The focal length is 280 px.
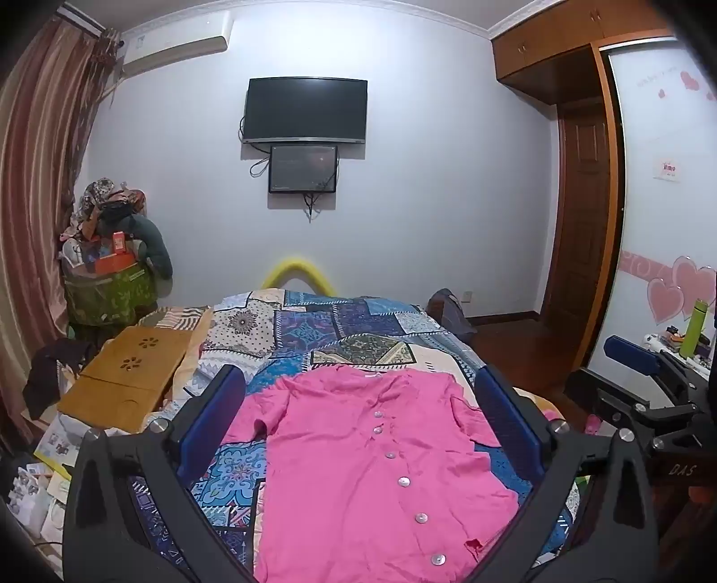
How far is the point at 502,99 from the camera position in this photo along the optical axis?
155.9cm

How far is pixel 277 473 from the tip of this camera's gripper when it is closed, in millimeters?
269

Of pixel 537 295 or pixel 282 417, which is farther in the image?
pixel 537 295

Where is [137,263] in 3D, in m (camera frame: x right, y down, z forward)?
(-1.338, -0.159, 1.254)

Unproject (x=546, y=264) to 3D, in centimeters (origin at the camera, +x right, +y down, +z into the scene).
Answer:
(169.8, -22.7, 207.0)

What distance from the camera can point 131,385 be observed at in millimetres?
504

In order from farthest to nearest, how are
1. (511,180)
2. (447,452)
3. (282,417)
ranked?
(511,180) > (282,417) > (447,452)

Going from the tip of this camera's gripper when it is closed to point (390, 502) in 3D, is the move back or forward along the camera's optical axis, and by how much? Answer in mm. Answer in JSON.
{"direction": "forward", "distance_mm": 116}

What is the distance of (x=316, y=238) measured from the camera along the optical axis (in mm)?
1663

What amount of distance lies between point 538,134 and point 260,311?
2476 millimetres

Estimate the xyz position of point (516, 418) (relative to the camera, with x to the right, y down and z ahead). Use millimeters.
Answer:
(52, 43, 73)

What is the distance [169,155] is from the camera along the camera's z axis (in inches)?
50.27

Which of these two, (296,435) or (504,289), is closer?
(296,435)

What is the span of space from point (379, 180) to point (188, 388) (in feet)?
4.997

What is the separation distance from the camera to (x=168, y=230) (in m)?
1.423

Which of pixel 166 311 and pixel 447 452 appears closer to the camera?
pixel 447 452

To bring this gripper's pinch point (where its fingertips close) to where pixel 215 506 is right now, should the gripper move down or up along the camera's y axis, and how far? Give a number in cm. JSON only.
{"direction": "down", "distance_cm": 23.0}

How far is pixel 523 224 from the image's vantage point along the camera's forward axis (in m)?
1.947

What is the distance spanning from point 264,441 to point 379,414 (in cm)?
19.9

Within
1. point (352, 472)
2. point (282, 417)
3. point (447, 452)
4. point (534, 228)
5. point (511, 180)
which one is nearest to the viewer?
point (352, 472)

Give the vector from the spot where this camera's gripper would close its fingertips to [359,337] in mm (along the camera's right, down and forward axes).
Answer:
(-1, 93, 592)

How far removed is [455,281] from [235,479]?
1.935 meters

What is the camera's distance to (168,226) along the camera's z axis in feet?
4.648

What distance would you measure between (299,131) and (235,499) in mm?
1642

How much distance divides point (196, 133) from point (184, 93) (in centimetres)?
35.0

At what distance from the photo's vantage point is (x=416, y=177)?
166.1 cm

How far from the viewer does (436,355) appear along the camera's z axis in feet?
2.094
